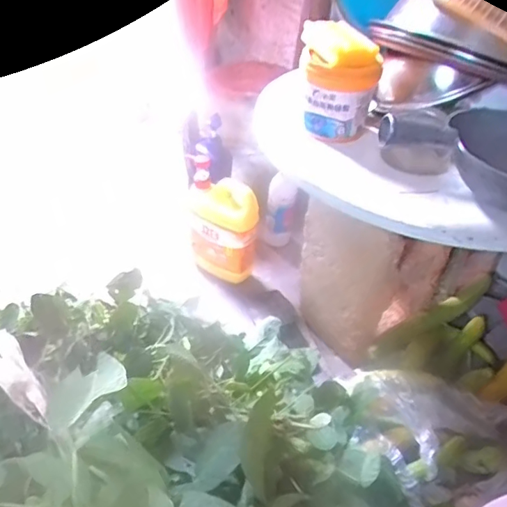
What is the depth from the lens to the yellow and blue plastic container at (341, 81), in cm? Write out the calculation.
Edge pixels: (341, 20), (341, 141)
Real size across the line of sight ≈ 19.0 cm
Size in pixels = 141 - 20 = 121 px
Focal length ≈ 530 px
Depth = focal length · real size / size in pixels = 530 · 19.0 / 121 = 83.2 cm
